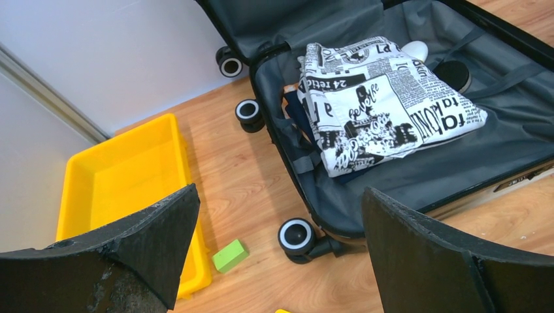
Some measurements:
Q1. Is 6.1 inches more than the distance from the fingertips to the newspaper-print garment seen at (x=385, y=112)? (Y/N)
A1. N

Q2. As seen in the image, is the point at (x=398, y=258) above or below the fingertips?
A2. The point at (x=398, y=258) appears below the fingertips in the image.

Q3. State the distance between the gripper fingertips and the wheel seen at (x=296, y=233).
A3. The fingertips are 10.9 inches from the wheel seen at (x=296, y=233).

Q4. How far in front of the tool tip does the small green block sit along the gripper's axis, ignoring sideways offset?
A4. Close to 2.9 inches.

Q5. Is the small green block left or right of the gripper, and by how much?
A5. Something like 3.1 inches left.

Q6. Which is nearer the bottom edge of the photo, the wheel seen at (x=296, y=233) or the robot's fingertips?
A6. The wheel seen at (x=296, y=233) is nearer the bottom of the photo than the robot's fingertips.

